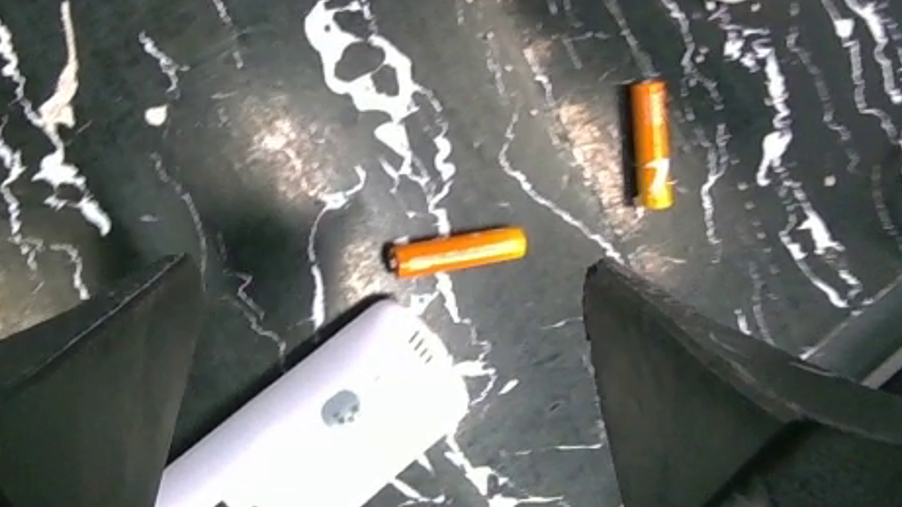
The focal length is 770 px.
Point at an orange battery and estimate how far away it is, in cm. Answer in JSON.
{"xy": [476, 249], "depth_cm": 23.9}
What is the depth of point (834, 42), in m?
0.292
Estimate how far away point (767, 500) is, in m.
0.075
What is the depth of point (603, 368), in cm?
13.5
